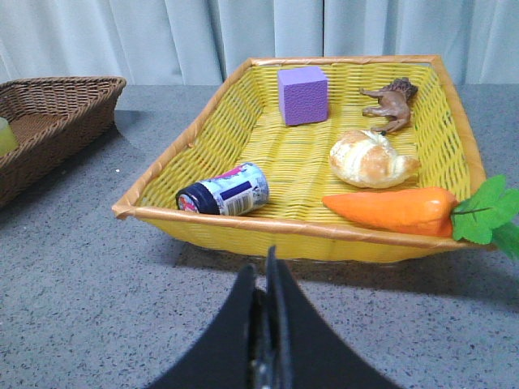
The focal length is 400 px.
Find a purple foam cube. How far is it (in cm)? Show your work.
Location: (303, 85)
Edges: (301, 67), (304, 122)
Size in pixels = √((304 - 301)² + (122 - 67)²) = 55 px
True size ≈ 7.8 cm
Depth = focal length × true size / size in pixels = 400 × 7.8 / 55 = 56.7 cm
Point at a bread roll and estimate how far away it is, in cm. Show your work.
Location: (365, 160)
Edges: (338, 141), (399, 183)
Size in pixels = √((399 - 338)² + (183 - 141)²) = 74 px
True size ≈ 7.5 cm
Depth = focal length × true size / size in pixels = 400 × 7.5 / 74 = 40.5 cm
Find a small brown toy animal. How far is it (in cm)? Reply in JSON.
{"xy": [393, 96], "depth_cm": 53.1}
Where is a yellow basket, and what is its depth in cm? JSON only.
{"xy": [238, 129], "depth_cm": 54.3}
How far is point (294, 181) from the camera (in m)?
0.46
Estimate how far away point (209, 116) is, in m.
0.51
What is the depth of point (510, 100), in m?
0.61
